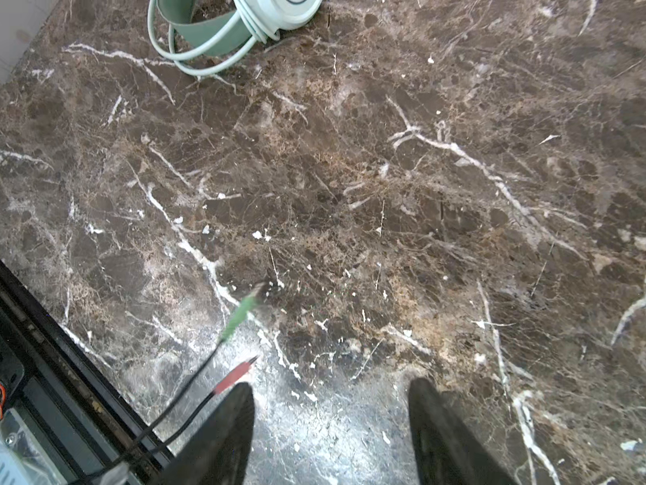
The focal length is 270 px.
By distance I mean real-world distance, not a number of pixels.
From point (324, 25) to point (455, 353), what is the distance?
1.179ft

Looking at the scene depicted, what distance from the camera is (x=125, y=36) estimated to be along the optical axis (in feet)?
1.28

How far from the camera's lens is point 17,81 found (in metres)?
0.43

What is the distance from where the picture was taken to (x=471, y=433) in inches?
8.80

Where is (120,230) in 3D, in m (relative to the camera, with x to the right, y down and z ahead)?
(-0.246, -0.013, 0.340)

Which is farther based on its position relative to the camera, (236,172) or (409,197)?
(236,172)

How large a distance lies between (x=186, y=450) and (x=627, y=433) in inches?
12.19

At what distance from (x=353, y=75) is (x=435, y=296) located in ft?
0.78

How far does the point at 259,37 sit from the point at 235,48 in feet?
0.11

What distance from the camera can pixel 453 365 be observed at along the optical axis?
0.23 m

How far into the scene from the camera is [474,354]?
0.760 feet

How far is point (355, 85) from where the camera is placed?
297mm

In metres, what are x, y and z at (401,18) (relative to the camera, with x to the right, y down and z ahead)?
(0.088, -0.233, 0.296)

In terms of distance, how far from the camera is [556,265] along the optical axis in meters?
0.23

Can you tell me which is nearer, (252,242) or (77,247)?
(252,242)

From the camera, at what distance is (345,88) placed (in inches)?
11.77

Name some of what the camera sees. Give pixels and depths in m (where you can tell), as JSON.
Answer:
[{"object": "green plug", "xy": [240, 312], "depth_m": 0.287}, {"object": "red plug", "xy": [233, 376]}]
